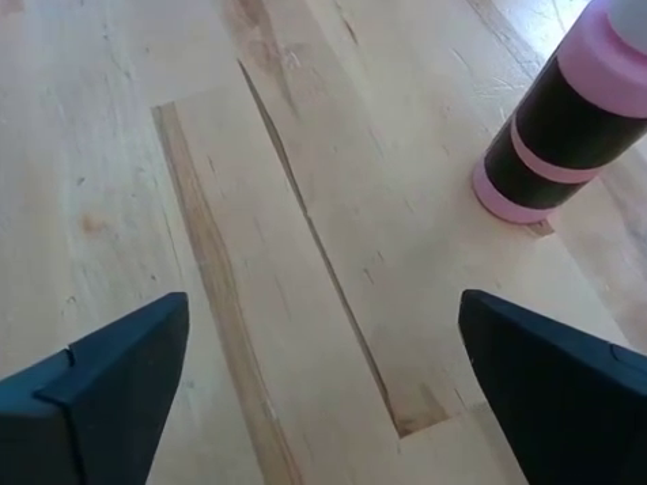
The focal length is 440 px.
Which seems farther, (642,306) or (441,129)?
(441,129)

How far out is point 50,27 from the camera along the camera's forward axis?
0.20 metres

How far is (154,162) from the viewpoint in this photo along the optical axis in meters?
0.17

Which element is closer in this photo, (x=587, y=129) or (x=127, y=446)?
(x=127, y=446)

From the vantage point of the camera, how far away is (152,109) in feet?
0.60

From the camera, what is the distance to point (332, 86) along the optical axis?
19.6cm

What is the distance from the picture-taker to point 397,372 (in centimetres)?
14.8

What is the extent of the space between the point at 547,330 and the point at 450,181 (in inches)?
4.09

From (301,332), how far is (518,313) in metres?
0.08

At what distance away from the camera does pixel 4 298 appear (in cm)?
14.7

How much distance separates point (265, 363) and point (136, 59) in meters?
0.15

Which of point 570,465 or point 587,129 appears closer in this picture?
point 570,465

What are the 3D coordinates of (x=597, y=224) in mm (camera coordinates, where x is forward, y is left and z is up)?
(176, -105, 7)

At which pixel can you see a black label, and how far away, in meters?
(568, 122), 0.126 meters

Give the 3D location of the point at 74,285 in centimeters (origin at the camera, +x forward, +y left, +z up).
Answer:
(15.1, 8.8, -1.5)

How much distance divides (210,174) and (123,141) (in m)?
0.04

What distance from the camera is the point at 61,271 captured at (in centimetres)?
15.3

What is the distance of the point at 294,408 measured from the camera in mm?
141
